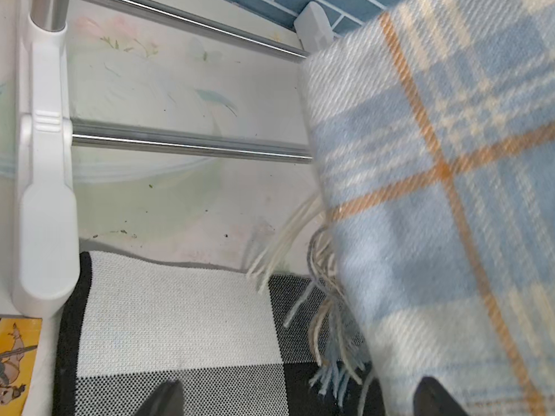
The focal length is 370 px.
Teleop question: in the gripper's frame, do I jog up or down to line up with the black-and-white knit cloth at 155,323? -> Shift down.
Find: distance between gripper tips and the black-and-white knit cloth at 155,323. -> It measures 21.8 cm.
